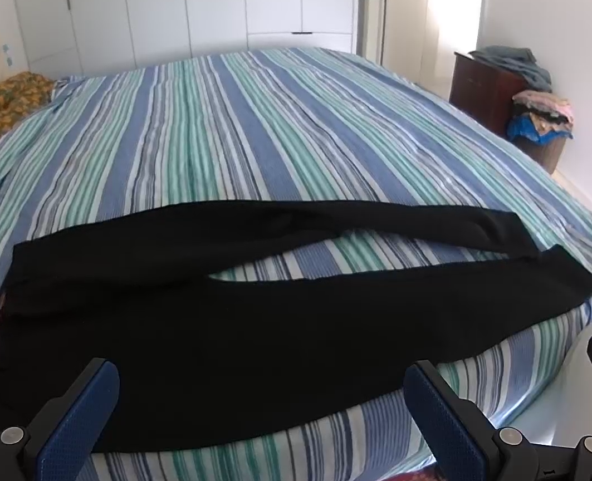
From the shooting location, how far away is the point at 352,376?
1.068 feet

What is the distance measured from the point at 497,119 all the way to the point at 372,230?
6.307ft

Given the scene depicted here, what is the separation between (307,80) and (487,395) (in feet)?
3.811

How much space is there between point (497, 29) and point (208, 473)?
3028 mm

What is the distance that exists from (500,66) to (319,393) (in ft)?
7.858

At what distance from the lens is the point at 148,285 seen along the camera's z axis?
0.417 m

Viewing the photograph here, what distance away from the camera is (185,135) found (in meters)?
0.815

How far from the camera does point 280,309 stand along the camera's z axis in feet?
1.310

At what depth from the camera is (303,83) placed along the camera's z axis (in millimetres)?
1150

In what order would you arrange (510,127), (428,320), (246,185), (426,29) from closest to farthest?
1. (428,320)
2. (246,185)
3. (510,127)
4. (426,29)

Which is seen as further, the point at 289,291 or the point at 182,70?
the point at 182,70

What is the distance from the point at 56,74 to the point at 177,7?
100.0 cm

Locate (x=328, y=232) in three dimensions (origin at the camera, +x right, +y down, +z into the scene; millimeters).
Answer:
(50, -13, 525)

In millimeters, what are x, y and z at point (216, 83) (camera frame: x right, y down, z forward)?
(-282, -593, 1170)

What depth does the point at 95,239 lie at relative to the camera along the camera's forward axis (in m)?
0.505

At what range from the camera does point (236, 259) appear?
47.1 centimetres

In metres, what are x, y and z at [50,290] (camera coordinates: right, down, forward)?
(-0.347, 0.066, 0.393)

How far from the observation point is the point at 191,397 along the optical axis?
0.995 ft

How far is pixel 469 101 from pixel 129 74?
2.038 m

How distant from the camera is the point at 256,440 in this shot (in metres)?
0.276

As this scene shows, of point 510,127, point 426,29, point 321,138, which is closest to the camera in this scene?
point 321,138

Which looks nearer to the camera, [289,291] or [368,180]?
[289,291]
